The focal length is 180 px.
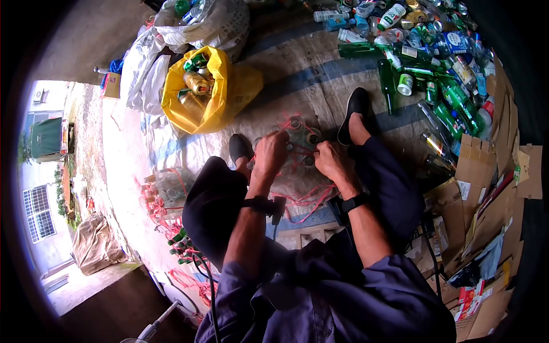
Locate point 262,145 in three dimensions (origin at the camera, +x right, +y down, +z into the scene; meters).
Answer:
(-0.058, -0.064, 0.426)

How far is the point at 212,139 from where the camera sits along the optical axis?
2.689ft

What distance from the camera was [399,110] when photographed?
654 millimetres

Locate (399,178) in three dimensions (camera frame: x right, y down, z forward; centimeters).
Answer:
(25.5, 1.6, 34.0)

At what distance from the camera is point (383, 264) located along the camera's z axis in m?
0.264

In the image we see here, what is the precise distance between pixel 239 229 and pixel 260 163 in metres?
0.166

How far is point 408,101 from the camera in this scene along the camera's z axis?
0.627 m

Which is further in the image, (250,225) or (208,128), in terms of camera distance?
(208,128)

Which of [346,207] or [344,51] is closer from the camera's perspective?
[346,207]

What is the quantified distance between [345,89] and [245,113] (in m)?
0.465

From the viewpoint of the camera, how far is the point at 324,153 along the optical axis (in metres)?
0.409

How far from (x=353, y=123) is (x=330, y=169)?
323 millimetres

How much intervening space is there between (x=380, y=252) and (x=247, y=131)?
699 millimetres

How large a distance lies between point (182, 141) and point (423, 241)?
50.83 inches

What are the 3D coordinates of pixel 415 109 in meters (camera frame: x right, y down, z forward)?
(0.604, -0.290, 0.621)

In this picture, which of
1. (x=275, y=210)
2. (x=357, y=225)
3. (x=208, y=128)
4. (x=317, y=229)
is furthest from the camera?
(x=317, y=229)

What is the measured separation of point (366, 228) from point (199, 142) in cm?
85.2

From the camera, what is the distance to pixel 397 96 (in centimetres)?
62.2

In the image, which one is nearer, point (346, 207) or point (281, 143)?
point (346, 207)

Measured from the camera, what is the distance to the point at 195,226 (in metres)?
0.325

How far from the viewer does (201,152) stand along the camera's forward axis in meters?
0.841

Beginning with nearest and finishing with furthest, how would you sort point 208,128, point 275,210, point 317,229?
point 275,210 → point 208,128 → point 317,229

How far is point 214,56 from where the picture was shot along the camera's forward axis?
0.536m
